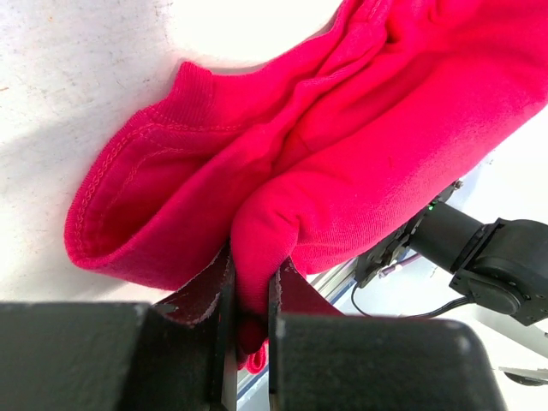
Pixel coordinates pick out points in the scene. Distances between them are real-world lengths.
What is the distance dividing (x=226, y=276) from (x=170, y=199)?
4.4cm

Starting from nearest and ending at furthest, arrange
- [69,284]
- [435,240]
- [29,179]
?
1. [29,179]
2. [69,284]
3. [435,240]

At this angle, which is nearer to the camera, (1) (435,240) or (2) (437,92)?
(2) (437,92)

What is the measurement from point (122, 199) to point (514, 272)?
31.8cm

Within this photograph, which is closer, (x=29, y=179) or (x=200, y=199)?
(x=29, y=179)

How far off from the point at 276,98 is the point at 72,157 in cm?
8.4

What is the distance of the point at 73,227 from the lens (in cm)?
11.3

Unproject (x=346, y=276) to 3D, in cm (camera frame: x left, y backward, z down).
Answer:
(-7.5, -34.0, 7.0)

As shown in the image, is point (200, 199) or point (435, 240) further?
point (435, 240)

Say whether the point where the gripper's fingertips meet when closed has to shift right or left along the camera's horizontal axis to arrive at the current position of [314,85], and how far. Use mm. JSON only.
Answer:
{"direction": "right", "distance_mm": 25}

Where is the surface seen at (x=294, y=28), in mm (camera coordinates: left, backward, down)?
(-9, -139, -75)

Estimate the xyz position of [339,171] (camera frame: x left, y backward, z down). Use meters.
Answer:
(-0.028, -0.139, -0.015)

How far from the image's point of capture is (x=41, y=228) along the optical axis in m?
0.109

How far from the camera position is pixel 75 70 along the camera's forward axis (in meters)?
0.090

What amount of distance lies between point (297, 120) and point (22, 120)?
10.4 cm

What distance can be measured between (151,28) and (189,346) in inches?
3.63

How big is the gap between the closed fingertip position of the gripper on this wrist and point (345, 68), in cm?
9.4

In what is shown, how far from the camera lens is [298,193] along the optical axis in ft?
0.427

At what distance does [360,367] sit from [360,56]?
16.4 cm

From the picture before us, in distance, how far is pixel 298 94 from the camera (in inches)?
5.87

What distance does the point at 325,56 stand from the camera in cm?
15.5

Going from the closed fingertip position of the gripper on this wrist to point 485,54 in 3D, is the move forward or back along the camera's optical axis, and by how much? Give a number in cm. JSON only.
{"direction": "forward", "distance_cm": 2.7}

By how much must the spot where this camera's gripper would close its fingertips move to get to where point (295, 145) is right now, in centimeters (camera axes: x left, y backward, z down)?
(-1.6, -0.4, -4.6)

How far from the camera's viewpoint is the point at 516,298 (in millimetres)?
288

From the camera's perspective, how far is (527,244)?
29.5 centimetres

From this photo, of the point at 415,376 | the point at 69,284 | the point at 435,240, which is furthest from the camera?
the point at 435,240

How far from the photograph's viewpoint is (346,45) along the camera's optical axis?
0.514 ft
